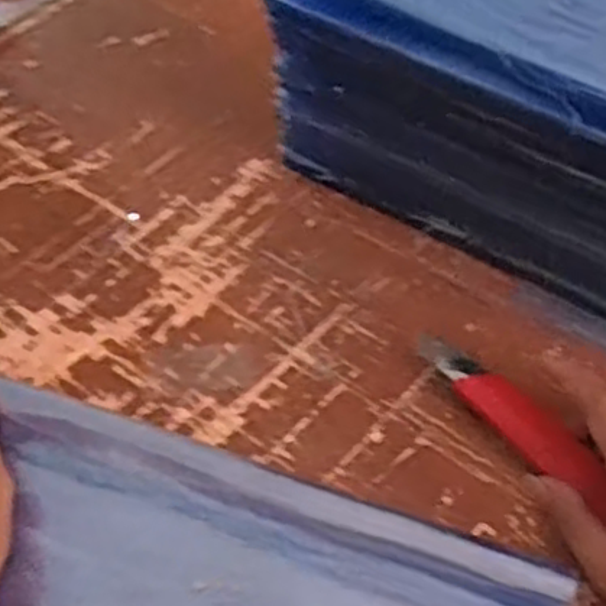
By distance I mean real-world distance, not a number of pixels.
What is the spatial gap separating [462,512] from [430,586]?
0.052 metres

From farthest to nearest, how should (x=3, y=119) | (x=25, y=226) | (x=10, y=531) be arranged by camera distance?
(x=3, y=119) > (x=25, y=226) > (x=10, y=531)

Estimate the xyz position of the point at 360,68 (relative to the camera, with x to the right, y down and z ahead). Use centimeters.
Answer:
(3.6, -13.4, 55.5)

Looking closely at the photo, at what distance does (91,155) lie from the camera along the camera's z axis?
0.679m

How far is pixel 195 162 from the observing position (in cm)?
66.7

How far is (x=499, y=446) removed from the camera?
0.494 meters

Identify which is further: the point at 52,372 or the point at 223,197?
the point at 223,197

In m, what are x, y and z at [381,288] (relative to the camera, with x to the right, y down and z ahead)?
(0.050, -0.009, 0.575)

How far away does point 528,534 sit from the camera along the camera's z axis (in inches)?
18.13

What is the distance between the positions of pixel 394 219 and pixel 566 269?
12.1 cm

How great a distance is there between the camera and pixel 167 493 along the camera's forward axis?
48.1 cm

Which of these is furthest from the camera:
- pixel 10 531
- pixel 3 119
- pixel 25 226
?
pixel 3 119

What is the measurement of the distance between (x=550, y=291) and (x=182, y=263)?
9.20 inches

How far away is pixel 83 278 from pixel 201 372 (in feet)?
0.361

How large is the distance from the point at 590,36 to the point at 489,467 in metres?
0.231

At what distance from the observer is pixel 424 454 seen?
1.641 feet

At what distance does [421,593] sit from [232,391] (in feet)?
0.558

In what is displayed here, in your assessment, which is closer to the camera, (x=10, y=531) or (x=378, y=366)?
(x=10, y=531)

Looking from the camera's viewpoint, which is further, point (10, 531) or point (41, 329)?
point (41, 329)

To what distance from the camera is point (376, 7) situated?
1.685 ft

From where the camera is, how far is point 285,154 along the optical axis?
0.647 meters

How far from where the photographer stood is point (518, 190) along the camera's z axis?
1.764 ft

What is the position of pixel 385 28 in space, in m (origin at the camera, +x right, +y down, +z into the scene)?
(0.047, -0.147, 0.517)
